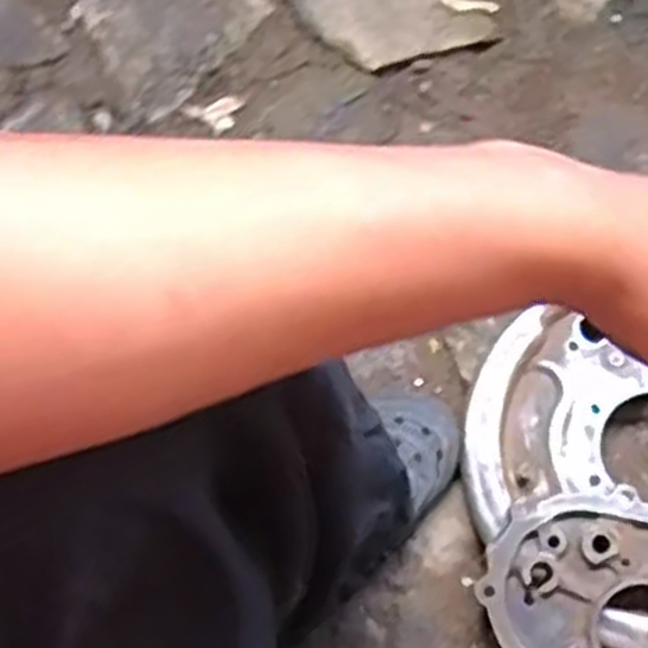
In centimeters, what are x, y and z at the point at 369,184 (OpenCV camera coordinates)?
(1.3, -4.0, 28.0)

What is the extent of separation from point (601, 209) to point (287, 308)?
0.340ft

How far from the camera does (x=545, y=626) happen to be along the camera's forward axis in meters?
0.71

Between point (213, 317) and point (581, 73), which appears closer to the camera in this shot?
point (213, 317)

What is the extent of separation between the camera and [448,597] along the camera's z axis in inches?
30.24

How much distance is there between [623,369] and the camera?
0.79 meters

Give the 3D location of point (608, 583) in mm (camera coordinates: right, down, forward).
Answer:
(204, 185, 705)

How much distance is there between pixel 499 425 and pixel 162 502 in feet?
1.67

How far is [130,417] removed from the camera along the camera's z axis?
264mm

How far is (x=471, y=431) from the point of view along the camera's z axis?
30.62 inches

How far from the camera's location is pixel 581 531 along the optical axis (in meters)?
0.71

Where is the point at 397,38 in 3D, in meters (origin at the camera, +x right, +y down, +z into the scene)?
(0.071, -0.277, 0.942)

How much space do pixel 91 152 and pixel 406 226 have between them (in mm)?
85

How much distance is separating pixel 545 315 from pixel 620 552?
19.6cm

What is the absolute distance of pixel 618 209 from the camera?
0.968 feet

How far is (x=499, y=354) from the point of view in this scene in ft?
2.60

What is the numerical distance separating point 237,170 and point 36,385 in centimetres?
7.5

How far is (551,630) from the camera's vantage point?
0.71 metres

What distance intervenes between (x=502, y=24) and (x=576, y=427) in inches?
16.47
